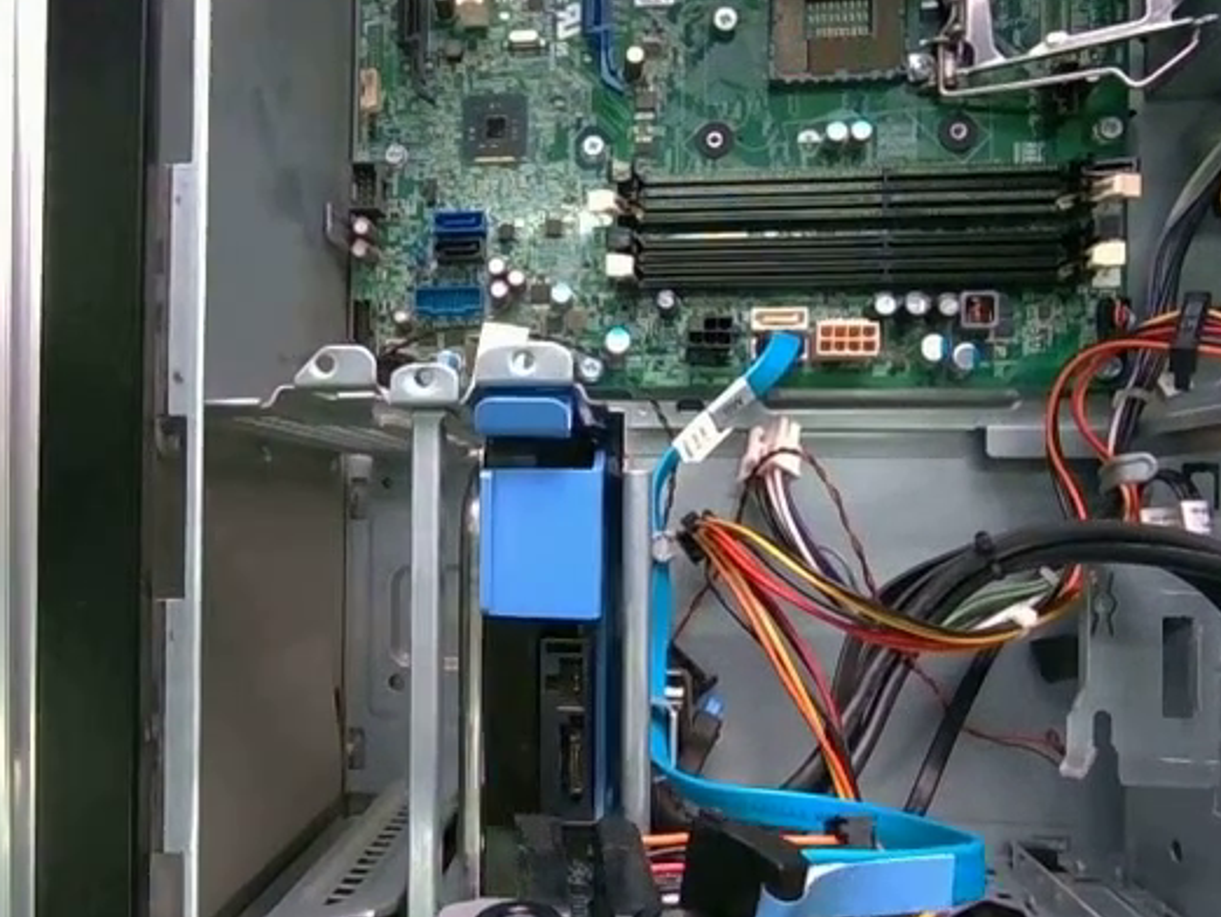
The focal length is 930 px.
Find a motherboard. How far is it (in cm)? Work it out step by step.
Position in the image: (653, 148)
Opposite edges: (356, 162), (1123, 162)
Apparent size = 1123 - 356 = 767 px
True size ≈ 23.6 cm
Depth = focal length * true size / apparent size = 930 * 23.6 / 767 = 28.6 cm
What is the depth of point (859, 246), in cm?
28.9
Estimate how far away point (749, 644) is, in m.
0.311
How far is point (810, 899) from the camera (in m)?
0.122
